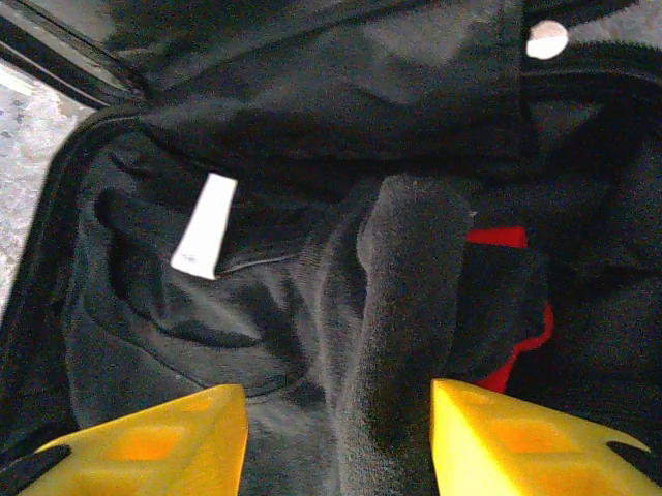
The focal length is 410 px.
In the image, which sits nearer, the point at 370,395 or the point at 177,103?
the point at 370,395

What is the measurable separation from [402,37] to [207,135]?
134 mm

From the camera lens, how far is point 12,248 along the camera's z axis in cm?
51.2

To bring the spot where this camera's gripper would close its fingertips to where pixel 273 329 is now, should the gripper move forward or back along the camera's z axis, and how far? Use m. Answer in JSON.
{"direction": "forward", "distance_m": 0.072}

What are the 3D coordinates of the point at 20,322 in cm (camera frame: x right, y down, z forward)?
(-21.3, 5.1, 27.3)

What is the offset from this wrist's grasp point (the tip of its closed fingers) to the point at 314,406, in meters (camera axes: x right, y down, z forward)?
(-0.008, 0.024, 0.057)

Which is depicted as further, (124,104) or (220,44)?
(124,104)

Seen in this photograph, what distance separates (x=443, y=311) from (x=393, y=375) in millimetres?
18

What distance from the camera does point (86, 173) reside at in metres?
0.293

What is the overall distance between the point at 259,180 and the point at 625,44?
0.662 feet

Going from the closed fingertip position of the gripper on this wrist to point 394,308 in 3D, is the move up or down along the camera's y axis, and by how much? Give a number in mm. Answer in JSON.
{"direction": "up", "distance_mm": 22}

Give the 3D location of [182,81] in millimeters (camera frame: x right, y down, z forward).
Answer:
(-92, -103, 246)

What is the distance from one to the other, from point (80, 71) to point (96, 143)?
4.9cm

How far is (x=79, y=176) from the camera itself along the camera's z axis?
29.0cm

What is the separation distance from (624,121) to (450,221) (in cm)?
9.4

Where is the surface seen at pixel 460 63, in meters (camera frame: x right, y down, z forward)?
(0.047, -0.067, 0.146)

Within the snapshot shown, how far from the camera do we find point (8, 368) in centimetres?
27.0

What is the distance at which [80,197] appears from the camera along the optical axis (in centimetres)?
29.3

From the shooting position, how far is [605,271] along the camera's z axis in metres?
0.137

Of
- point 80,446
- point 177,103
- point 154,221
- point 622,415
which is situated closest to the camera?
point 80,446

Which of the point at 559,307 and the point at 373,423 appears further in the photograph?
the point at 559,307

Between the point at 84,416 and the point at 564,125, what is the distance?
266 millimetres

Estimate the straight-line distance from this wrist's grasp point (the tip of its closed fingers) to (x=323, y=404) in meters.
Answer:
0.061

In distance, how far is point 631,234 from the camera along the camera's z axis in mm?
131

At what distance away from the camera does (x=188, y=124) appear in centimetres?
23.4

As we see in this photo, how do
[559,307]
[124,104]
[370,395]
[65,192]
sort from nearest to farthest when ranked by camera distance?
[370,395] < [559,307] < [124,104] < [65,192]

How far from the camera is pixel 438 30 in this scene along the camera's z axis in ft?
0.472
